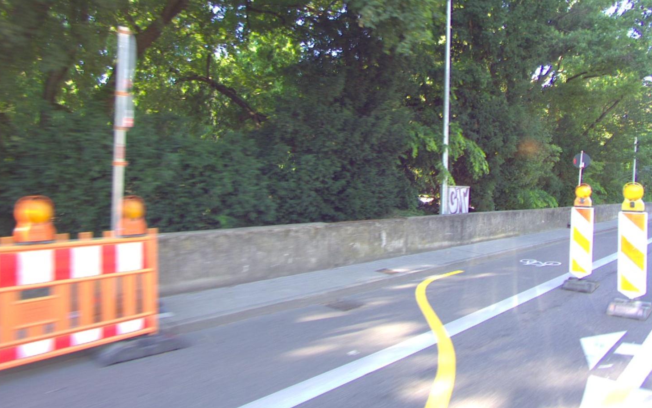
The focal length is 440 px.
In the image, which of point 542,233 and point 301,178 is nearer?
point 301,178

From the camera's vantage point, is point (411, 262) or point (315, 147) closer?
point (411, 262)

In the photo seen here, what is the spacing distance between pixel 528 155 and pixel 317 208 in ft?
32.6

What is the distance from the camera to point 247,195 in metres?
7.47

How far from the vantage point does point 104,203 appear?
6.13 m

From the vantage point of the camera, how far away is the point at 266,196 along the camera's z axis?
8.89m

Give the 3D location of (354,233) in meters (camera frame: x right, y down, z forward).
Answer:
(0.51, 0.53, 8.37)

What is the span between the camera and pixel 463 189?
13845mm

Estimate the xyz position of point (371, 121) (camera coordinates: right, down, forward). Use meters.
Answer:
(1.00, -1.76, 9.89)

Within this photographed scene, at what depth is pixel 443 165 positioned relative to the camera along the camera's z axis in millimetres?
12078

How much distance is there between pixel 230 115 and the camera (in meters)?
19.7

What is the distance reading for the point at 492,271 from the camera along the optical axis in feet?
28.7

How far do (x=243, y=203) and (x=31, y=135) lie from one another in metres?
3.34

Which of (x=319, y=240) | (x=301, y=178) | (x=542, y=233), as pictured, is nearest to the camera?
(x=319, y=240)

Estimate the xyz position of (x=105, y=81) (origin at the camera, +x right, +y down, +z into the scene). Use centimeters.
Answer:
(-464, -247, 890)

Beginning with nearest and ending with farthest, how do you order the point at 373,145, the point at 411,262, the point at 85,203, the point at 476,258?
the point at 85,203
the point at 411,262
the point at 476,258
the point at 373,145

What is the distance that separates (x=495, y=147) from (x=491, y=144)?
549 mm

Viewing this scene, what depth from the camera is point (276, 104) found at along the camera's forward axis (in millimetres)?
9707

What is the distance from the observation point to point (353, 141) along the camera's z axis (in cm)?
987

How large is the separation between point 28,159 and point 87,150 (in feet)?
2.70

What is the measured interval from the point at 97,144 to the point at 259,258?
9.27ft

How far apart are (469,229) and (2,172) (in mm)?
10287

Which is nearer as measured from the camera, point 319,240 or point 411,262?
point 319,240
